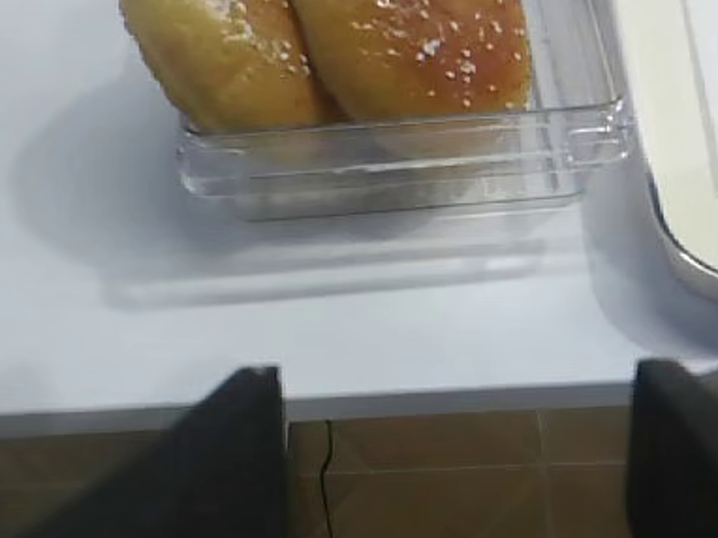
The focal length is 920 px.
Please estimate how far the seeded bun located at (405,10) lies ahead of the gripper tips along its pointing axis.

Close to 17.9 cm.

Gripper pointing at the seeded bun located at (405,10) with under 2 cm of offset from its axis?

No.

